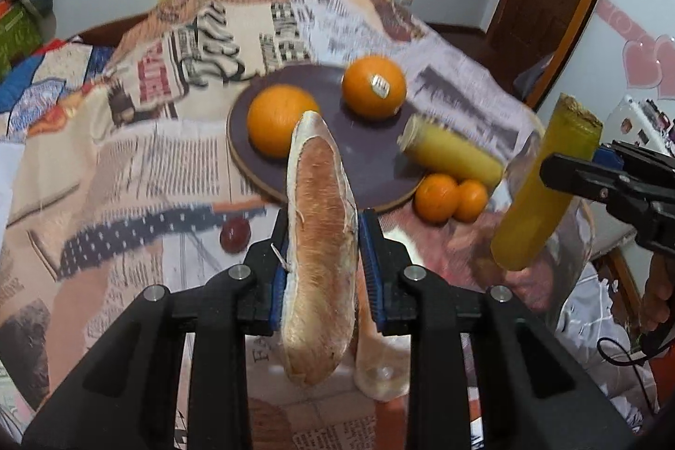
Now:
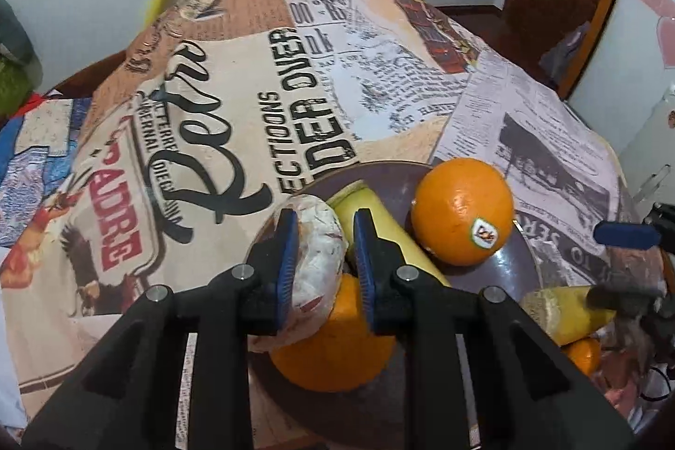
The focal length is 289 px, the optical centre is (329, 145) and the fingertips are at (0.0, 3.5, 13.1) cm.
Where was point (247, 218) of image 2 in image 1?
[243, 85]
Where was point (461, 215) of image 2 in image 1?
[366, 74]
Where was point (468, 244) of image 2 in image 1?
[370, 94]
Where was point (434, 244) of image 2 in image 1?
[351, 97]
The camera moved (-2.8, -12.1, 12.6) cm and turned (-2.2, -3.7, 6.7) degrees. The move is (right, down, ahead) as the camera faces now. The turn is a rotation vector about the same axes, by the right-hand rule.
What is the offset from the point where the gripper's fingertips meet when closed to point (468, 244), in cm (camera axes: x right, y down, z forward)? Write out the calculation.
Match in image 1: (370, 94)
Lens distortion: too large to triangulate
Depth: about 13.6 cm
Right of the camera: about 7.5 cm
Down from the camera: about 5.4 cm
From the fingertips = (right, down, depth) - fingertips = (7.5, 5.4, 13.6) - (0.0, 3.5, 13.1) = (7.5, 1.9, 0.5) cm
Would closing now pinch that exact spot? no
